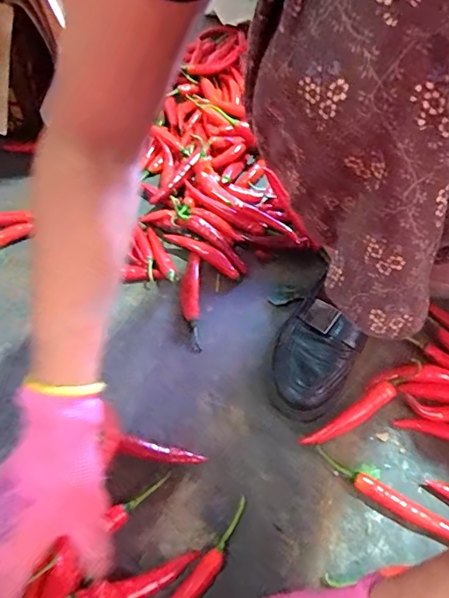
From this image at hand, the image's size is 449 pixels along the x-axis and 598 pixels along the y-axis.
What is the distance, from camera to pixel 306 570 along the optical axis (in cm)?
41.9

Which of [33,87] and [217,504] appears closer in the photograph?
[217,504]

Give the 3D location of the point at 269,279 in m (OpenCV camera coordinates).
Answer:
(0.058, -0.026, 0.601)

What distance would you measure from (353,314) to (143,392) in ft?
1.010

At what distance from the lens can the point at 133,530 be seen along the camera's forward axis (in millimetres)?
425

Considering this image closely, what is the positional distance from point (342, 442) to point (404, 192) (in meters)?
0.359

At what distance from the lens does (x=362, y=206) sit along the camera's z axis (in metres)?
0.228

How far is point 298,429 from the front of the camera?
1.593ft

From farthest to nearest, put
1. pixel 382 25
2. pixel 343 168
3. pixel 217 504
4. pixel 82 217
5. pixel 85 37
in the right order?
pixel 217 504 → pixel 82 217 → pixel 85 37 → pixel 343 168 → pixel 382 25

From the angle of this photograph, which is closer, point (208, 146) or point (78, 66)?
point (78, 66)

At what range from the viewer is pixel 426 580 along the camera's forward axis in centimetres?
27.4

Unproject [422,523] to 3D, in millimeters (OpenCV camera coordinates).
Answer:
(186, 211, 436)

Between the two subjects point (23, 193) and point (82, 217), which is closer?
point (82, 217)

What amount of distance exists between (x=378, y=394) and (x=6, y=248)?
0.496 meters

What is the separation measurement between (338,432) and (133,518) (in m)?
0.219

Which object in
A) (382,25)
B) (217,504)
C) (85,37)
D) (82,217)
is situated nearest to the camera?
(382,25)

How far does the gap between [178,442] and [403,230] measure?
0.344 m

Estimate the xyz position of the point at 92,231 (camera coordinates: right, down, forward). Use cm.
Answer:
(-9.5, -4.8, 33.1)

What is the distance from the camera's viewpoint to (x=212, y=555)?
0.410 metres

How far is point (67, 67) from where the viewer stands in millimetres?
279

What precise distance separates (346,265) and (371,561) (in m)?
0.324

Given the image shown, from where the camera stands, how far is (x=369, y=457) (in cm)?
47.9

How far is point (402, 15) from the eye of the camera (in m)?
0.157
